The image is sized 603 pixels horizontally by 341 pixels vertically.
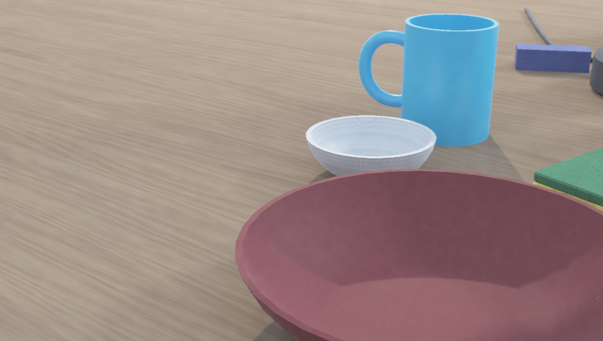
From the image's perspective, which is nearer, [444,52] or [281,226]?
[281,226]

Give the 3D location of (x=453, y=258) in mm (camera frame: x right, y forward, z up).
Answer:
(77, 395, -45)

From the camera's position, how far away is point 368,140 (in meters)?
0.55

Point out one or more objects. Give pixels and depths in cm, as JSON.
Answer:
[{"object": "bowl", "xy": [370, 143], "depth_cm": 54.4}, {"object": "block", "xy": [552, 58], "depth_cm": 76.4}]

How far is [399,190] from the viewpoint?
0.42 meters

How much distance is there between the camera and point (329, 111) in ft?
2.12

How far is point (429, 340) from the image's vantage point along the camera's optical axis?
0.33 m

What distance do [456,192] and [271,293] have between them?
0.13m

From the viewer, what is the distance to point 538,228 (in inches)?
15.29

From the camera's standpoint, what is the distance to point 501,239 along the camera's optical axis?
395 millimetres

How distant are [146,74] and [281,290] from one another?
18.39 inches

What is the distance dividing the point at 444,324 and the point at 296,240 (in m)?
0.08

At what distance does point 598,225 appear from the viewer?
0.36m

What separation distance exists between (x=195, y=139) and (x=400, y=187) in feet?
0.71

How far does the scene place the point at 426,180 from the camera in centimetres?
41.6

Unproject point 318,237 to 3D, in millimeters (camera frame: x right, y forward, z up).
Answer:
(8, 390, -34)

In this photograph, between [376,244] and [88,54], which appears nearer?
[376,244]

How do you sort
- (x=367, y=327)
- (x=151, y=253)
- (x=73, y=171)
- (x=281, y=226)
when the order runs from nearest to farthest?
(x=367, y=327) → (x=281, y=226) → (x=151, y=253) → (x=73, y=171)
